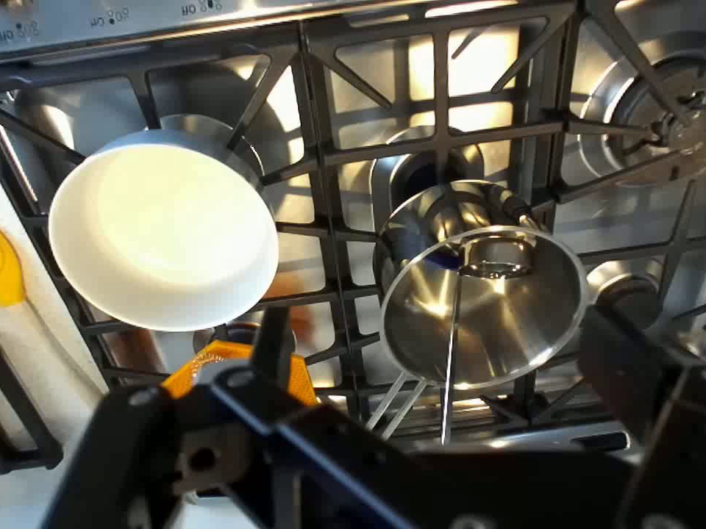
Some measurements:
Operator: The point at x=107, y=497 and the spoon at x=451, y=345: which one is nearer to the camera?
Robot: The point at x=107, y=497.
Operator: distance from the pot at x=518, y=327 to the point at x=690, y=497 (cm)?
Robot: I get 44.6 centimetres.
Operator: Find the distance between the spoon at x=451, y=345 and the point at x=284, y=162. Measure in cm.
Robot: It comes to 23.2 centimetres.
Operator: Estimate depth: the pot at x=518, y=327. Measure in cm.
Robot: 50.9 centimetres.
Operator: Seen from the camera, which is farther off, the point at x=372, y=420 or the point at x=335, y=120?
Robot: The point at x=372, y=420 is the more distant one.
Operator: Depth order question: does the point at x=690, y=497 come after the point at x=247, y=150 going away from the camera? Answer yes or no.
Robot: no
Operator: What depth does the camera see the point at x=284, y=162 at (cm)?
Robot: About 50.2 centimetres from the camera.
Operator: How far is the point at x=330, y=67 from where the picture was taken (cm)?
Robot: 43.8 centimetres.
